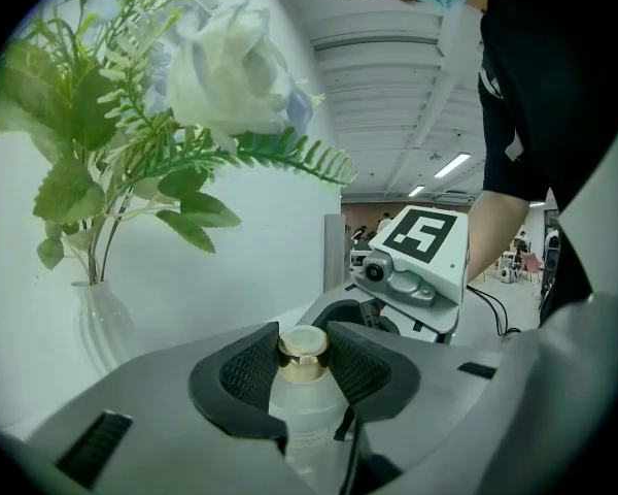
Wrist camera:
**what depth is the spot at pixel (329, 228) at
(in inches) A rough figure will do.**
about 44 inches

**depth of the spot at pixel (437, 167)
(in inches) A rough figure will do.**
about 119 inches

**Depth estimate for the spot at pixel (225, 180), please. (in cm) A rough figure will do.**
about 26 centimetres

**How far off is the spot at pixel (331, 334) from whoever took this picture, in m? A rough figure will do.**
about 0.09 metres

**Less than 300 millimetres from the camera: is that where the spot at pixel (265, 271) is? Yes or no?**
no

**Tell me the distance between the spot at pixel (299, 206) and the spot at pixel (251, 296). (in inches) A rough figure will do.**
about 17 inches

